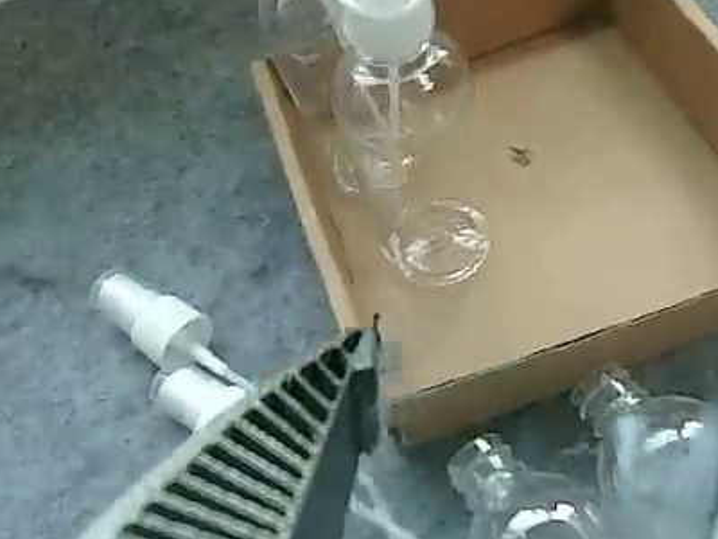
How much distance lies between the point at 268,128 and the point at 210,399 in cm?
13.2

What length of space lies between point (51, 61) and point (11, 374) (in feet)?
0.568

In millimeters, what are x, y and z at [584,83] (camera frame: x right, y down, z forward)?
(93, -77, 327)

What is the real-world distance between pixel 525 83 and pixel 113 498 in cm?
22.1

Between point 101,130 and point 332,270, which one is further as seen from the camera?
point 101,130

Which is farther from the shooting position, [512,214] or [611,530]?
[512,214]

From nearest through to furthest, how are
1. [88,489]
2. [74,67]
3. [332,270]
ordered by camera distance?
[332,270] < [88,489] < [74,67]

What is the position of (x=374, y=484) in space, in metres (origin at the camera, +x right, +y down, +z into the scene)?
(0.005, 0.066, 0.255)

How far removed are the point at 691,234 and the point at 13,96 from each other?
313 millimetres

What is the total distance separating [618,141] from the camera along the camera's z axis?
309 millimetres

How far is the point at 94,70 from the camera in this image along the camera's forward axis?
0.395 meters

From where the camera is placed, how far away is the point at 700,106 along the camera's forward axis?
11.46 inches

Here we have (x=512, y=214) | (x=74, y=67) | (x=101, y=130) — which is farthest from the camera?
(x=74, y=67)

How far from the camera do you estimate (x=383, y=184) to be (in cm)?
31.2

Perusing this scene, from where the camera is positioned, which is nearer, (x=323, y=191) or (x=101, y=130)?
(x=323, y=191)

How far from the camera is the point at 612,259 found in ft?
0.926

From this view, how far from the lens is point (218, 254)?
318 mm

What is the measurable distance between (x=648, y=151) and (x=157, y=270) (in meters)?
0.195

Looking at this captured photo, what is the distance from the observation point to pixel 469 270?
0.954 feet

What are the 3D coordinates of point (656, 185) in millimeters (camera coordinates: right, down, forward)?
(110, -31, 295)

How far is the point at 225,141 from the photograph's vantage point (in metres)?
0.351

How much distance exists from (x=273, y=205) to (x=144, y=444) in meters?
0.103

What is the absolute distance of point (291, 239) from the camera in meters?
0.314
